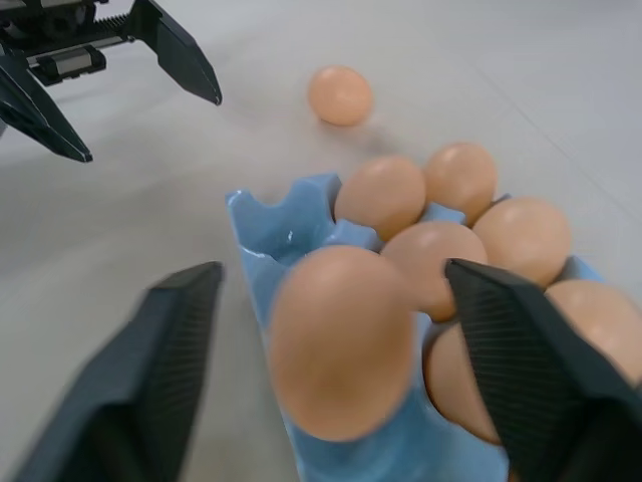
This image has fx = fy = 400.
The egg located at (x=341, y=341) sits 10.1 cm from the camera.
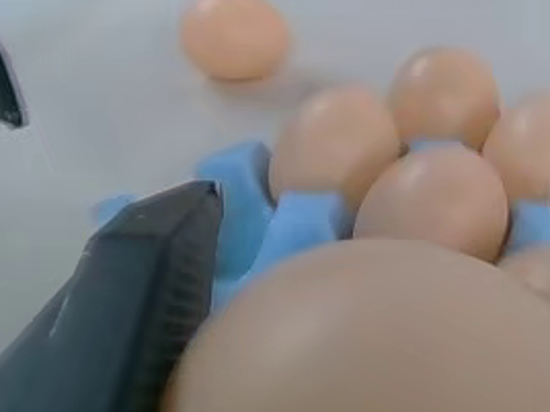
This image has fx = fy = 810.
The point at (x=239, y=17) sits 34.6 cm from the camera.
